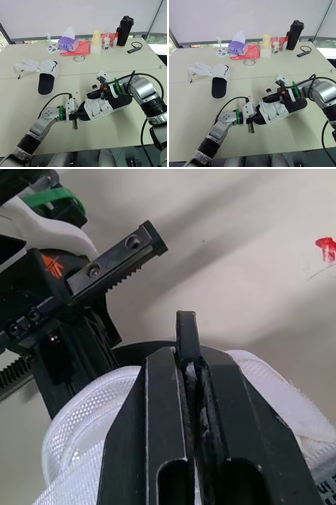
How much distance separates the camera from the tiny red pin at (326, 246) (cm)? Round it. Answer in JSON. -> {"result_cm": 18}
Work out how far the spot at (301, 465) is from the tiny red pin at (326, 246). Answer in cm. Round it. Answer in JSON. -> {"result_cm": 14}
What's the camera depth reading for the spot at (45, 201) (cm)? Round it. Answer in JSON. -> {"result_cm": 17}
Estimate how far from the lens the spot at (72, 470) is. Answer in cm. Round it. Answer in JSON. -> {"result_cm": 11}
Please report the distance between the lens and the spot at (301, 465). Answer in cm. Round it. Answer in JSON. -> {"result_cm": 6}
